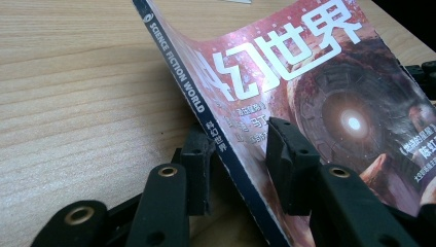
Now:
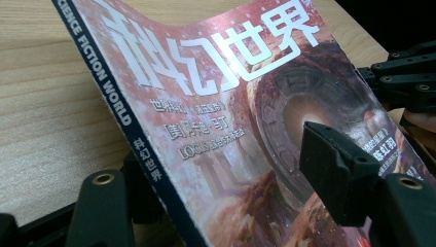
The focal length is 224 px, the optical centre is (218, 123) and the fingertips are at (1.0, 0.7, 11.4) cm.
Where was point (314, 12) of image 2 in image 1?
[356, 9]
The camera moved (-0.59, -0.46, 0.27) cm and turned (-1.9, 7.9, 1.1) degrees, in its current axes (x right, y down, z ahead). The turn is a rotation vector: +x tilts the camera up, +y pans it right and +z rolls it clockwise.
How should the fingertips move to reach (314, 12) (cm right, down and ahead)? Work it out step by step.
Same point in image 1: (356, 9)
Lens distortion: small
With the camera's turn undone = (356, 9) rotated by (1.9, -7.9, -1.1) degrees = (316, 6)
Parallax in y = 6 - 12 = -6 px, too small to triangulate
Depth: about 17.4 cm
Right of the camera = (x - centre x) * depth / focal length = (314 - 218) * 17.4 / 224 = 7.5 cm
Down from the camera = (y - centre y) * depth / focal length = (12 - 123) * 17.4 / 224 = -8.6 cm
Offset = (right, down, depth) - fingertips = (7.5, -8.6, 17.4) - (1.0, 0.7, 11.4) = (6.5, -9.3, 6.0) cm
Between the fingers? no
